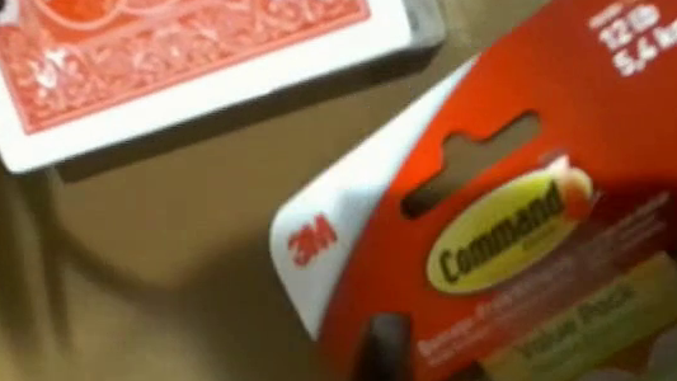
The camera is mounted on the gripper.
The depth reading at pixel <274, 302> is 21.9 cm.
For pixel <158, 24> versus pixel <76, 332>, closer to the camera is pixel <158, 24>.
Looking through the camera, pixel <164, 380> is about 25.0 cm away.
